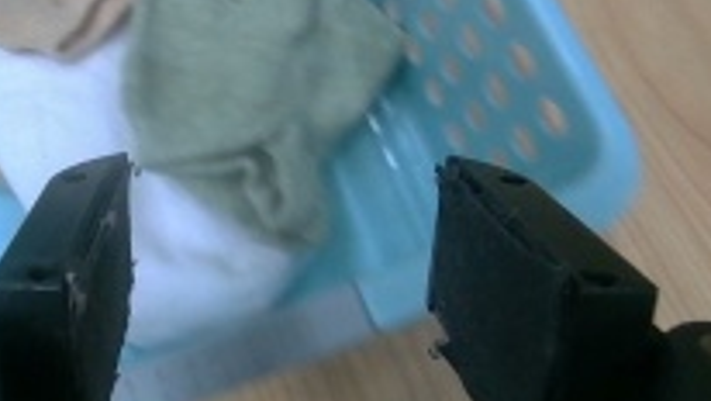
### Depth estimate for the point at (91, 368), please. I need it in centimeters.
Looks like 7.5 centimeters.

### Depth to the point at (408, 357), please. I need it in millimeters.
I'd estimate 230 millimeters.

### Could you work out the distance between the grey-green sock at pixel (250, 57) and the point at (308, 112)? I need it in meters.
approx 0.024 meters

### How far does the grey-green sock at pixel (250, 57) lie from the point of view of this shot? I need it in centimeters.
About 20.4 centimeters.

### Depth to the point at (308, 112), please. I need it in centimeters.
About 21.4 centimeters.

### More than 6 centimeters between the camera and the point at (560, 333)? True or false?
true

